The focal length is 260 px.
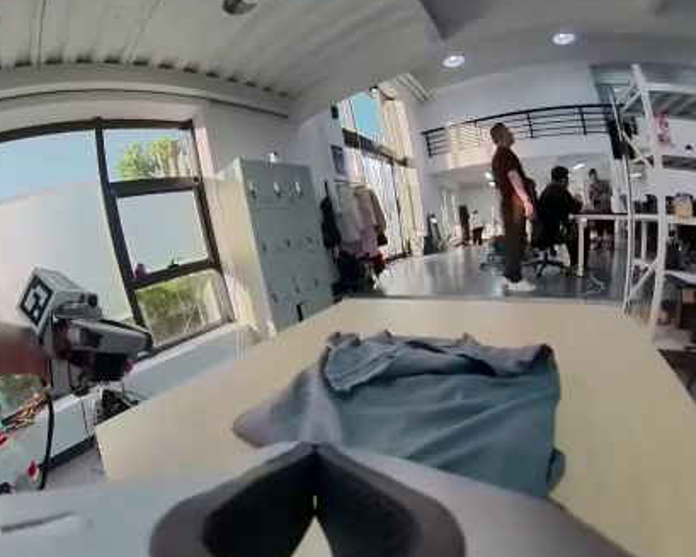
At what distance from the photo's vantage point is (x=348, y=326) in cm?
78.5

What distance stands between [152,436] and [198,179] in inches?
103.52

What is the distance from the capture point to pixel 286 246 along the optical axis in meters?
2.334

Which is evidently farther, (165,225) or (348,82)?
(348,82)

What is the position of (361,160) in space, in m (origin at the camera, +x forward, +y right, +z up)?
(4.931, 0.292, 2.302)

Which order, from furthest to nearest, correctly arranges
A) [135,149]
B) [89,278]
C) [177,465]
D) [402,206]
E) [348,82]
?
[402,206]
[348,82]
[135,149]
[89,278]
[177,465]

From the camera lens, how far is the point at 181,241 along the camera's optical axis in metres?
2.178

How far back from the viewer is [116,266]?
1669mm

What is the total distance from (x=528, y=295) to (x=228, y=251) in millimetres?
2956

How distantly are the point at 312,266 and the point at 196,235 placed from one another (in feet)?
3.983

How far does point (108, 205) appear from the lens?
1589mm

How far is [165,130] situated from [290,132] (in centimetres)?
147.6

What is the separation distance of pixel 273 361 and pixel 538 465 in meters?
0.564

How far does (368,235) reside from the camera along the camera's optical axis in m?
3.654

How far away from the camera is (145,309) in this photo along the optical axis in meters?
1.852

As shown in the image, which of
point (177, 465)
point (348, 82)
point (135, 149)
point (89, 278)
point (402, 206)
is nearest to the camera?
point (177, 465)

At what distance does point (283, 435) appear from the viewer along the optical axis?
12.14 inches

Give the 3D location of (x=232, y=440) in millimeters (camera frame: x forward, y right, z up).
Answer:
(319, -175, -246)

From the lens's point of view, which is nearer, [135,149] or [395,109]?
[135,149]

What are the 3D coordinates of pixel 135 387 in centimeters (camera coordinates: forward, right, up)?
(146.0, -162.9, -79.6)

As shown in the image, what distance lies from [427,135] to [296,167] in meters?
5.251

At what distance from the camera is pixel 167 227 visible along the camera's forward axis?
2068 millimetres

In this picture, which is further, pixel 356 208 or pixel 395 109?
pixel 395 109
